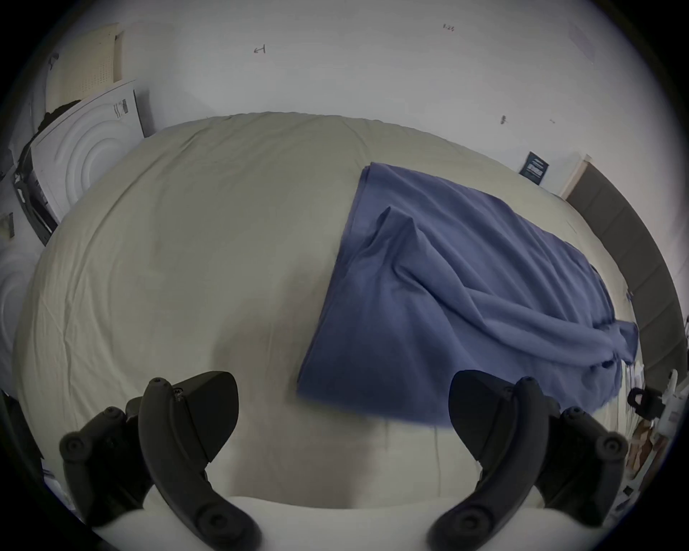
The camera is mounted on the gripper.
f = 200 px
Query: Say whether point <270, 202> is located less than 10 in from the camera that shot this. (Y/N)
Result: Y
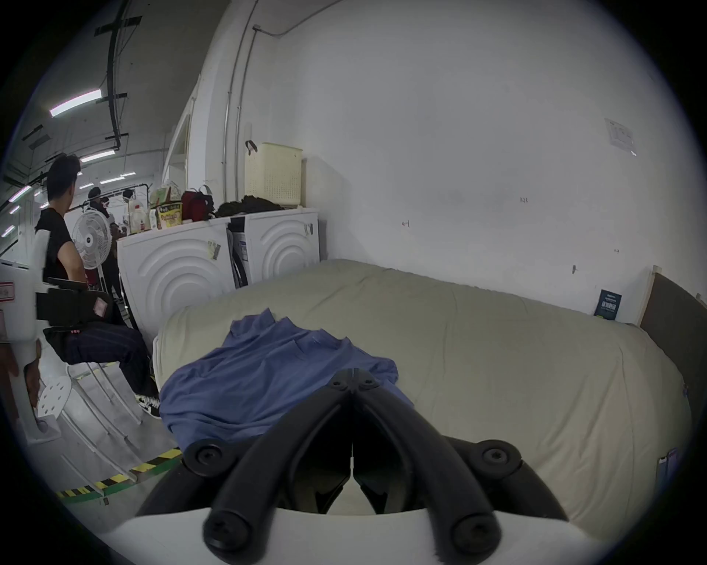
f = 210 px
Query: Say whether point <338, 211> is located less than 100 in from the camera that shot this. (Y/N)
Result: Y
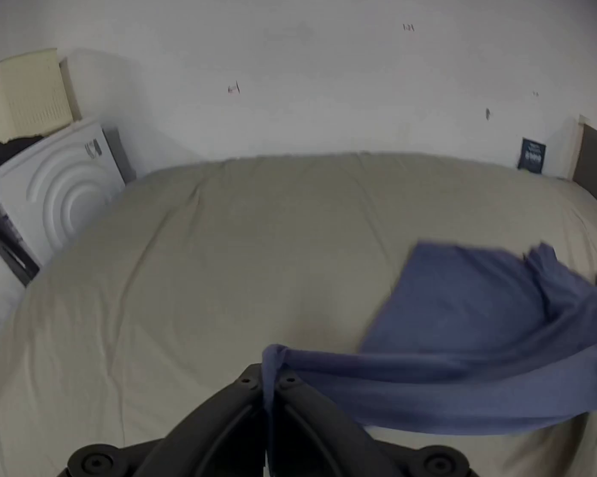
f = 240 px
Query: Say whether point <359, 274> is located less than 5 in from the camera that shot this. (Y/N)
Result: N
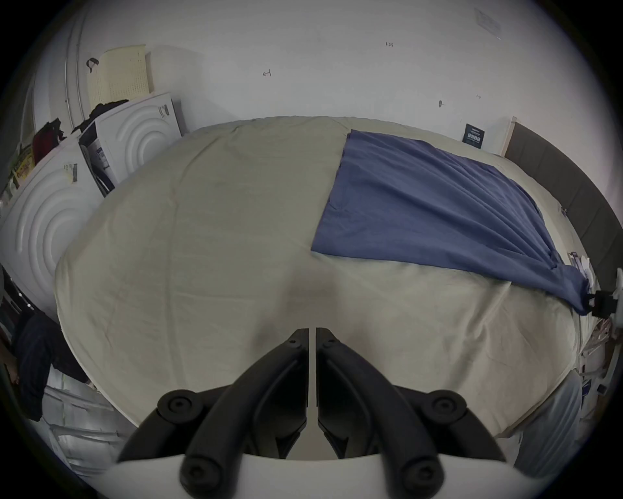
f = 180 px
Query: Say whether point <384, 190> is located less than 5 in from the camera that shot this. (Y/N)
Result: N
